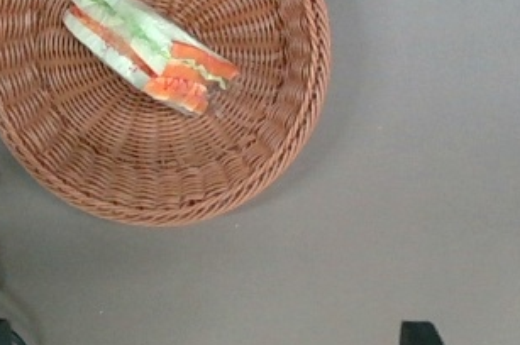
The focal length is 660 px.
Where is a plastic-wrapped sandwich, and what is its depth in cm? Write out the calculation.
Location: (144, 48)
Edges: (123, 79), (164, 19)
Size in pixels = √((164 - 123)² + (79 - 19)²) = 73 px
Physical size ≈ 5.4 cm
Distance from the camera = focal length · physical size / size in pixels = 660 · 5.4 / 73 = 48.8 cm
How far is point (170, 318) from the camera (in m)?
0.63
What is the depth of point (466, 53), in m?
0.58
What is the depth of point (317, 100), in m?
0.54
